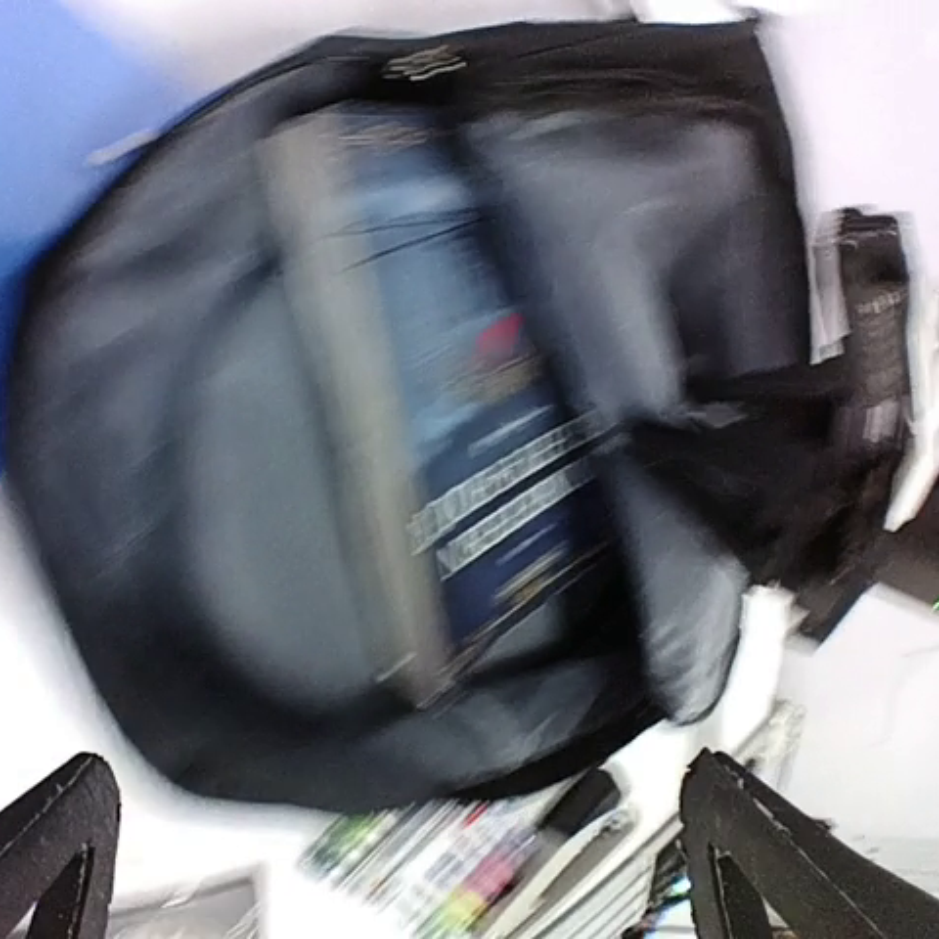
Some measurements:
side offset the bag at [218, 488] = Left 6.0 cm
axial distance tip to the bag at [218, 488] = 11.7 cm
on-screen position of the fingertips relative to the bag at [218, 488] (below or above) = Below
